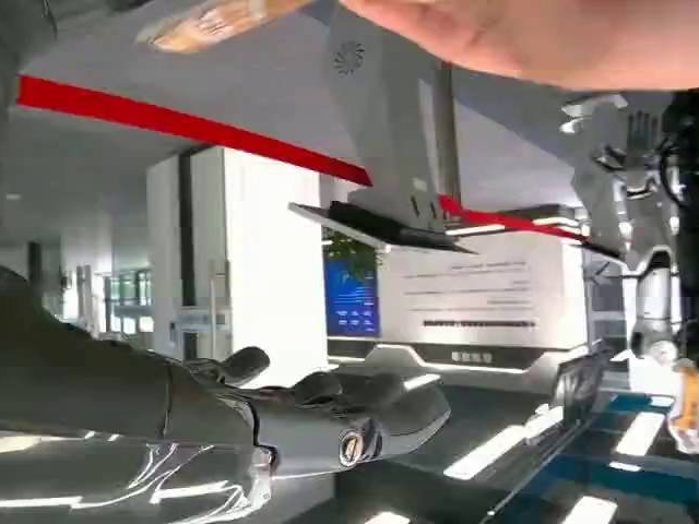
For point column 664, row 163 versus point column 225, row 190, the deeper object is point column 225, row 190.
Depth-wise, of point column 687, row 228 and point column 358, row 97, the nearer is point column 358, row 97.
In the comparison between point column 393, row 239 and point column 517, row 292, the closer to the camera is point column 393, row 239.
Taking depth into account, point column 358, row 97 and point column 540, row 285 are 6.06 meters apart.
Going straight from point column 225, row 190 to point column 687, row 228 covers 2.56 meters.
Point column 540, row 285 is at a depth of 6.65 meters.
